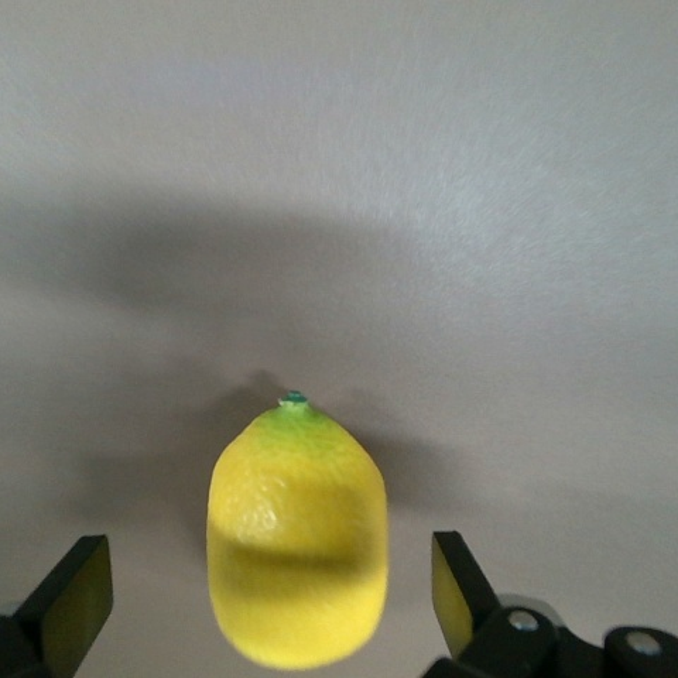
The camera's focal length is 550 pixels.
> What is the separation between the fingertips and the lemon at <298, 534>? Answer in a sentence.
The Euclidean distance from the gripper fingertips to the lemon at <298, 534> is 2.4 centimeters.
